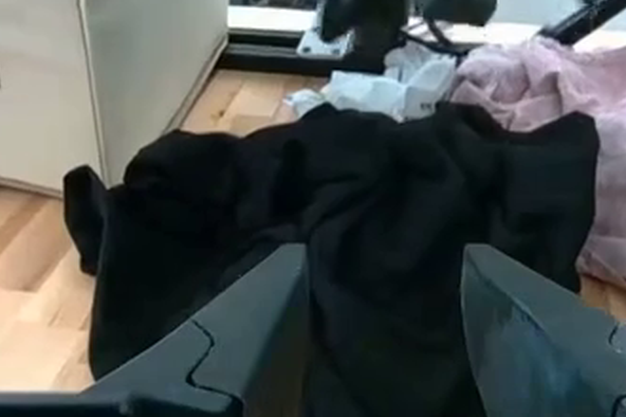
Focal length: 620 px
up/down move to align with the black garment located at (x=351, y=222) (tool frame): Down: 3.5 inches.
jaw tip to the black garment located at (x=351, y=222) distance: 9.1 inches.
